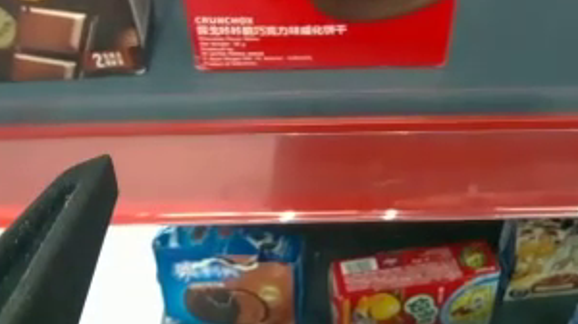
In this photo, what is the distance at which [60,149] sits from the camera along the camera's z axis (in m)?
0.252

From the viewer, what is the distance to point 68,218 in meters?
0.107

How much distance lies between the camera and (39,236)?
0.338 feet

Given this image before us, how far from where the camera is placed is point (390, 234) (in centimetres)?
57.0

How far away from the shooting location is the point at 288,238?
53.8 cm

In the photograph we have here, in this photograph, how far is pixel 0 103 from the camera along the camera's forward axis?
0.254m

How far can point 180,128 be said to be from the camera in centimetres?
24.7
